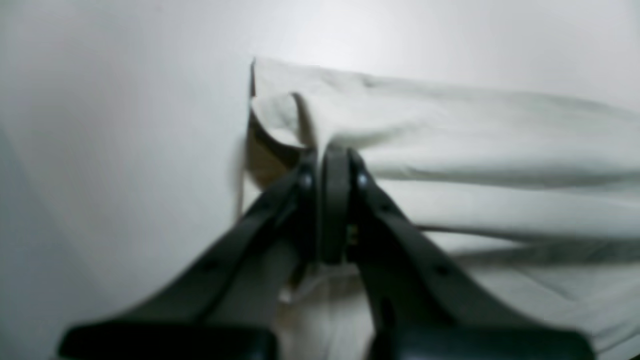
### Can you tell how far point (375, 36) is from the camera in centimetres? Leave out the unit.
18.5

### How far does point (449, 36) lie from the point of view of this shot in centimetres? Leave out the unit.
19.2

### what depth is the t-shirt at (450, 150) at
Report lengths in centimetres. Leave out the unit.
17.7

